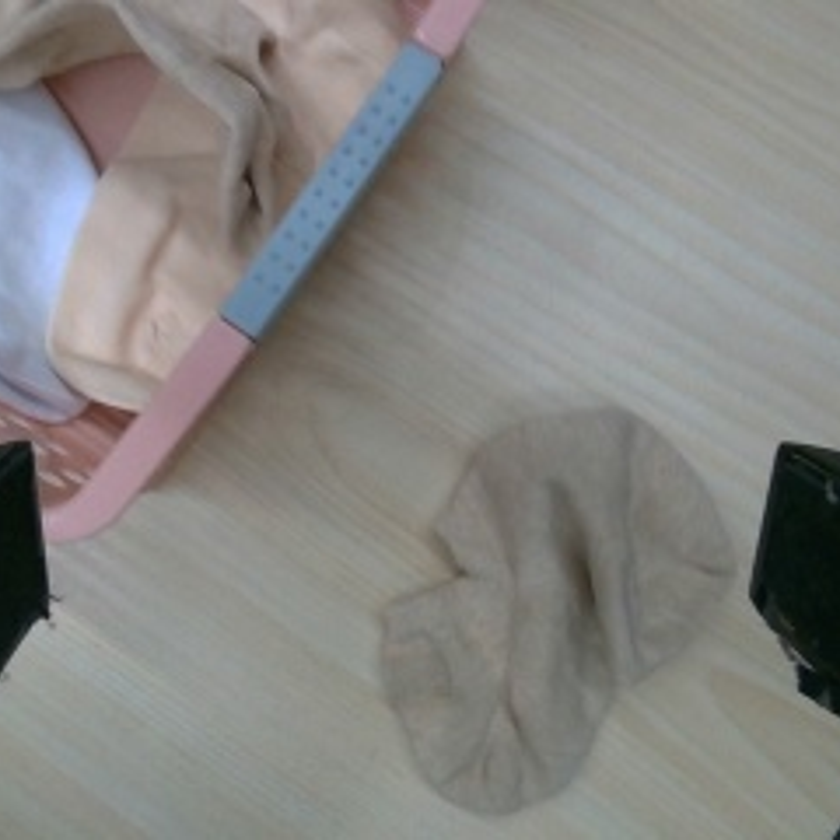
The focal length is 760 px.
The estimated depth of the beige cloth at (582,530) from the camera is 0.243m.
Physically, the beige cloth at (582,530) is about 0.128m in length.
